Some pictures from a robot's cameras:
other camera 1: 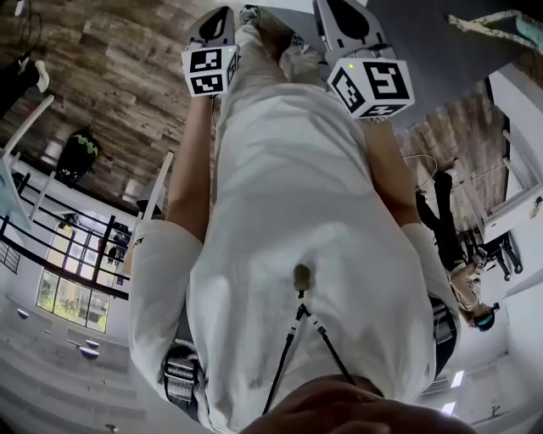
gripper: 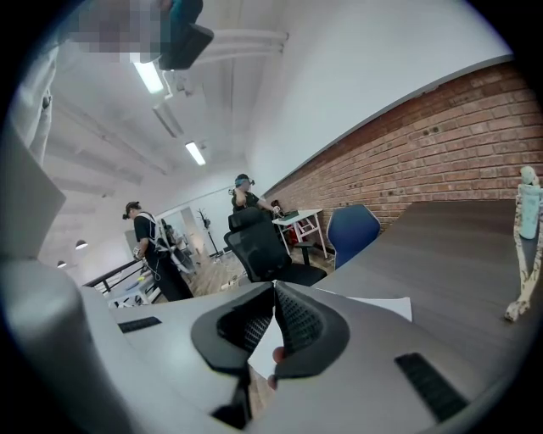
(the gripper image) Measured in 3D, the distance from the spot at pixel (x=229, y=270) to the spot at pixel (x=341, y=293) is 10.3 feet.
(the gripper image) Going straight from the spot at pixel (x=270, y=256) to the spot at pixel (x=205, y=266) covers 11.7 feet.
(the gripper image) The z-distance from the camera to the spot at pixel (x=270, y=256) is 4.4 feet.
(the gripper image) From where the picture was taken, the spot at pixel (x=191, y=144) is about 7.9 feet away.
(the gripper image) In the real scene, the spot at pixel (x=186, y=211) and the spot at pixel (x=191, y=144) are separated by 9.2 feet, point to point.
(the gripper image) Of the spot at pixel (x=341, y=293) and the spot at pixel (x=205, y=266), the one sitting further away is the spot at pixel (x=205, y=266).
